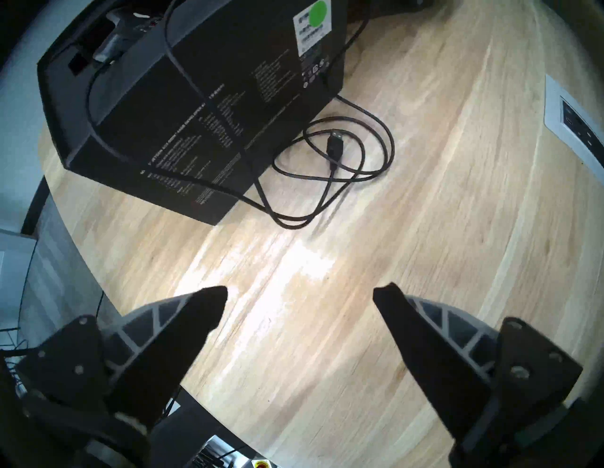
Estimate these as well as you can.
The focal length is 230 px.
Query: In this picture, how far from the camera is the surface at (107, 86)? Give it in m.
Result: 0.099
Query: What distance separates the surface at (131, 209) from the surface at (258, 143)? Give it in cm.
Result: 18.4
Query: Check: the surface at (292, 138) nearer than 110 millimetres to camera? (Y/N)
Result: N
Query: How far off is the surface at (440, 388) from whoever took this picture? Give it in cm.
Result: 6.2
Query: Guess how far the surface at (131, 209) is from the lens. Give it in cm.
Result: 25.5
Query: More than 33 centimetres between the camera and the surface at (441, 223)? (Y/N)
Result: N
